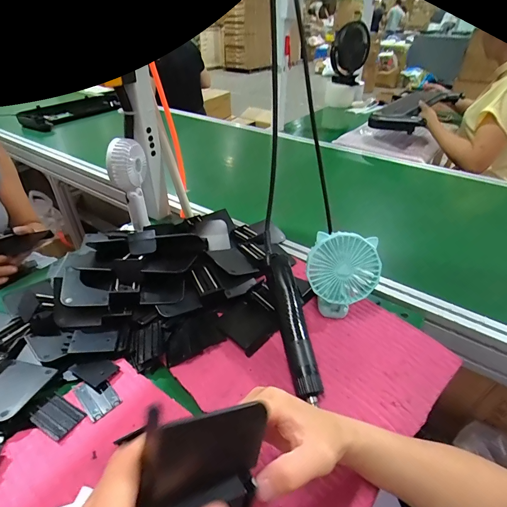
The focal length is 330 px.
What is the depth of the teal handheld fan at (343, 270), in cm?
47.2
